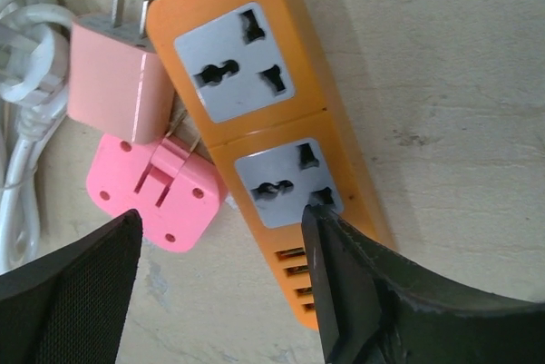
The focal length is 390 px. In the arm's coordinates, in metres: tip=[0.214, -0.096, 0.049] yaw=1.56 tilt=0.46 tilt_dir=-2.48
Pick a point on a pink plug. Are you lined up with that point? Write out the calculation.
Pink plug: pixel (154, 178)
Where the gripper would land: (238, 197)
Offset right in the picture: about -0.047 m
Offset up in the picture: about -0.008 m (measured in the arm's xy plane; from this camera angle, the point appears above the landing spot)
Picture right, in the arm's axes = (cos(yaw), sin(yaw)) = (cos(1.56), sin(1.56)) = (0.011, 1.000)
Picture up, in the arm's axes = (-sin(yaw), cos(yaw)) = (-1.000, 0.011)
Move = offset right * picture right + offset up * picture up = -0.047 * (0.011, 1.000) + (-0.008) * (-1.000, 0.011) = (0.007, -0.047) m
New position = tip + move = (0.214, -0.096) + (0.007, -0.047) = (0.221, -0.143) m
Length of the move = sqrt(0.007^2 + (-0.047)^2) = 0.048 m
Lined up (within 0.02 m)? 0.048 >= 0.02, so no
